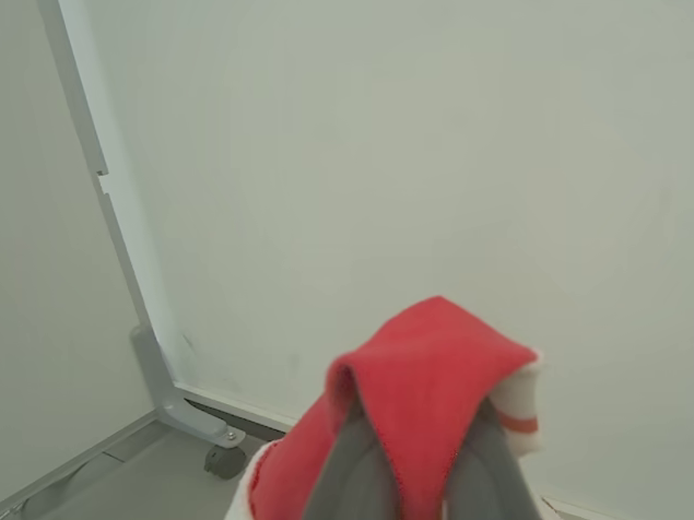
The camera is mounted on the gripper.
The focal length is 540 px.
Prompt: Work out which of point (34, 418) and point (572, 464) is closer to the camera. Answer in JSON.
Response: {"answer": "point (572, 464)"}

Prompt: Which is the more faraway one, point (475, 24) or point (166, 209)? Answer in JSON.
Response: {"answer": "point (166, 209)"}

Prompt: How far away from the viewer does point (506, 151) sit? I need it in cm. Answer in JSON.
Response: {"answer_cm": 54.0}

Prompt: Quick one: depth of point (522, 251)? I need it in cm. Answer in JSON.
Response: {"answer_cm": 56.1}

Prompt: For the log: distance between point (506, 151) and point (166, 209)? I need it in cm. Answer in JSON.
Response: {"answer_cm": 59.8}

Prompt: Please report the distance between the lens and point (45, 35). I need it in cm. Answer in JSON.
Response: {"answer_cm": 85.5}

